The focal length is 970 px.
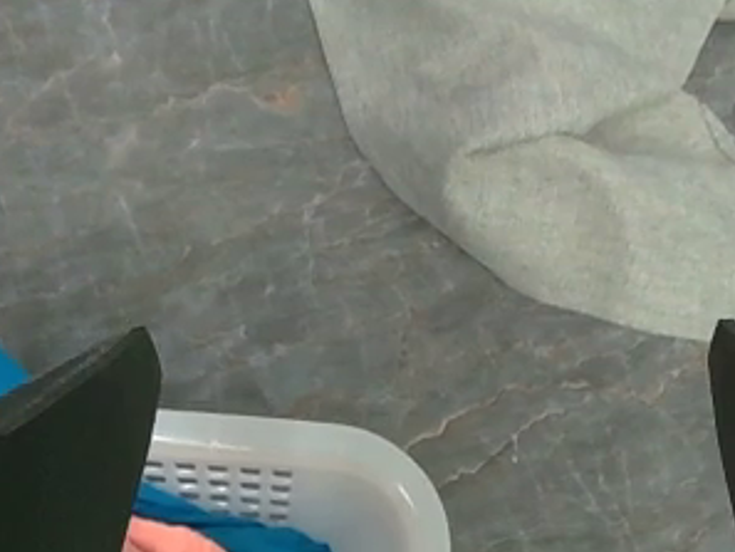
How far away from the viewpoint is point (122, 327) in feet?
1.399

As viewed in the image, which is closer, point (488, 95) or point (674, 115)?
point (488, 95)

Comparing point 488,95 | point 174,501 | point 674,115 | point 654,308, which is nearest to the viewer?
point 174,501

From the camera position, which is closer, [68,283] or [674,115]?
[68,283]

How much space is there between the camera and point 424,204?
0.446 metres

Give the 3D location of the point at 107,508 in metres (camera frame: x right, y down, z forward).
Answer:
(-0.034, 0.031, 0.132)

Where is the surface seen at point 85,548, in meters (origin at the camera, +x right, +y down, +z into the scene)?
(-0.035, 0.034, 0.124)

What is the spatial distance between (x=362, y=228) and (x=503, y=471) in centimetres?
12.6

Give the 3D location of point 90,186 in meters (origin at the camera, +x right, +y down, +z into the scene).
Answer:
(-0.124, -0.040, 0.445)

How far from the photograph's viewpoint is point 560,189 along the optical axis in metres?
0.426

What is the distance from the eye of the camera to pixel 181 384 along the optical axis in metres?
0.421

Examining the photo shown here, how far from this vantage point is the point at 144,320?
428mm

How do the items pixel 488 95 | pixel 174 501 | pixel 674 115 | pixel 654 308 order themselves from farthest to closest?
pixel 674 115, pixel 654 308, pixel 488 95, pixel 174 501

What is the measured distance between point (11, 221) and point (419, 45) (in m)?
0.201

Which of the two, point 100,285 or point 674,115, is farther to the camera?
point 674,115

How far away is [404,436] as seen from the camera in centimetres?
42.2

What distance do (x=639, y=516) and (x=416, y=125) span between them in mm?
199

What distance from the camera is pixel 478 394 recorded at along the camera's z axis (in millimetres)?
431

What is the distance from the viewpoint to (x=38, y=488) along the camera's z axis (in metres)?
0.110

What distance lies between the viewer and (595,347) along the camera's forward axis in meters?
0.443

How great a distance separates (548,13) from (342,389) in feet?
0.668

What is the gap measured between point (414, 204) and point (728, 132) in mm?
174

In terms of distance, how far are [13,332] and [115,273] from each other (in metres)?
0.048
